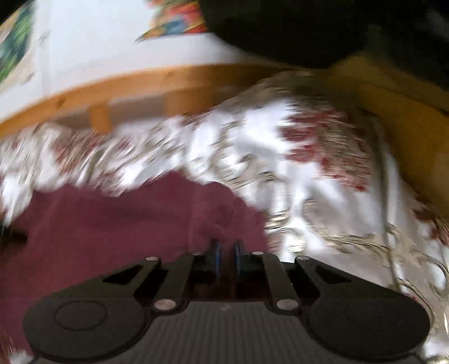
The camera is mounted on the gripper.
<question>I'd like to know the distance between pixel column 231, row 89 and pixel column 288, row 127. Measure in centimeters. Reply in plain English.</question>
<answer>Pixel column 231, row 89 and pixel column 288, row 127 sit about 22.4 cm from each other.</answer>
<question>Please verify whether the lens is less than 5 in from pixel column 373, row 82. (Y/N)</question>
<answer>N</answer>
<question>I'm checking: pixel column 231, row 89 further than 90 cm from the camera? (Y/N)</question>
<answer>N</answer>
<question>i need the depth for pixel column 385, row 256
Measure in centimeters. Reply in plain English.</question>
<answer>Pixel column 385, row 256 lies at roughly 16.9 cm from the camera.</answer>
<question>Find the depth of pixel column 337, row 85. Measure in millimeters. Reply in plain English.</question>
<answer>Pixel column 337, row 85 lies at roughly 322 mm from the camera.</answer>
